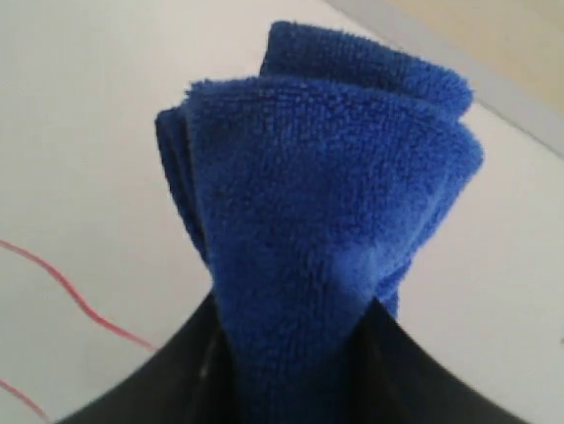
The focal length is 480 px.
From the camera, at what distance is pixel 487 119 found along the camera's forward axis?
0.627 ft

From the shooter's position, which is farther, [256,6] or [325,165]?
[256,6]

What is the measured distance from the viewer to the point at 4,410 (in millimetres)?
163

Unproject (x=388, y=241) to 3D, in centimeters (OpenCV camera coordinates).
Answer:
(2.1, 0.6, 9.3)

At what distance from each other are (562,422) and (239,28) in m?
0.189

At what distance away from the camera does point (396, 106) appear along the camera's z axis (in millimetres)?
90

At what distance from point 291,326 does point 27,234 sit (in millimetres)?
125

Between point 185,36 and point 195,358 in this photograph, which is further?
point 185,36

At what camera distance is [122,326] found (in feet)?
0.548

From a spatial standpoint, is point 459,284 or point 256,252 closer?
point 256,252

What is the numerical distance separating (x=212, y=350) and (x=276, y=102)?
0.146 ft

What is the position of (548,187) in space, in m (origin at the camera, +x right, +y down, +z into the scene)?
(0.105, -0.010, 0.189)

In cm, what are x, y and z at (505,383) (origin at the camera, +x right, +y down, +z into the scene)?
(8.0, 6.1, 17.7)

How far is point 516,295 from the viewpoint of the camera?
0.181m

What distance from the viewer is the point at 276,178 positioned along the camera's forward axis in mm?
85

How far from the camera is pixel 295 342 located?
3.36 inches

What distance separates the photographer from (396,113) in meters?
0.089

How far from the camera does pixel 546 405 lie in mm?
177

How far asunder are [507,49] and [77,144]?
0.174 meters

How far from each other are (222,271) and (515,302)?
136mm

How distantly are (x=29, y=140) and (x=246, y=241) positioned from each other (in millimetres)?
125
